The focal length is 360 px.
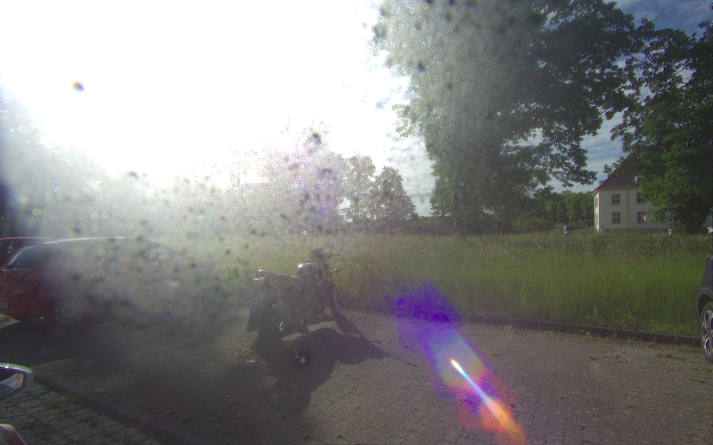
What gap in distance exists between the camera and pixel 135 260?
7.04m

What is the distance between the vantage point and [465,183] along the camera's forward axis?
2045 cm

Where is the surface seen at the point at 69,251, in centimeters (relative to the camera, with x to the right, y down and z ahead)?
(-491, 37, 622)

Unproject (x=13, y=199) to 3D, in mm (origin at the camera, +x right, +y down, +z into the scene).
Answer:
(-44221, -3741, 47008)

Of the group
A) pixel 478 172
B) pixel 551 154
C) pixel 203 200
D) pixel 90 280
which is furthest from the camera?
pixel 203 200

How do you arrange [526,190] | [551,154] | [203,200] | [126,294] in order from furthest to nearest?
[203,200], [551,154], [526,190], [126,294]

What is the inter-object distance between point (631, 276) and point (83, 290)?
30.1 feet

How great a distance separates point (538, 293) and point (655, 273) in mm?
1927

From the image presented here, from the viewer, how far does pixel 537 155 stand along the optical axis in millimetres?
25688

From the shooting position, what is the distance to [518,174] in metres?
24.5

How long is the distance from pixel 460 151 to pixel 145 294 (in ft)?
54.5

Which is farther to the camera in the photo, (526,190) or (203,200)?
(203,200)

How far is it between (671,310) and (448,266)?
334cm

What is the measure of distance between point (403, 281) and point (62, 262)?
5.98 metres

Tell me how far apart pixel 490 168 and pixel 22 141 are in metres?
57.3

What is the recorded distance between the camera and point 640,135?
137 feet

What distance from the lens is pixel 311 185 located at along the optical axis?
62.5 meters

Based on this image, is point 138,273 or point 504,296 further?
point 138,273

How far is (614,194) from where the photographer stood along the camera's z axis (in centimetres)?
7798

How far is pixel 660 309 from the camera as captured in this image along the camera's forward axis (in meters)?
5.30

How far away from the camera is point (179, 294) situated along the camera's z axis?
8004 millimetres

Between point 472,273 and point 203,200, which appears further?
point 203,200

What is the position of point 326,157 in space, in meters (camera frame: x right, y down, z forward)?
(-4.32, -9.92, 52.64)
